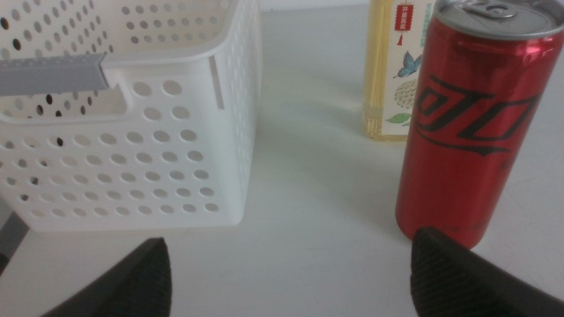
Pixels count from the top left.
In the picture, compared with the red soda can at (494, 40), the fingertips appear lower.
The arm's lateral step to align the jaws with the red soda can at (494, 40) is 8.1 cm right.
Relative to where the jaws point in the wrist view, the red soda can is 5.6 cm up.
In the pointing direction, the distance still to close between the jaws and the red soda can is 6.6 cm.
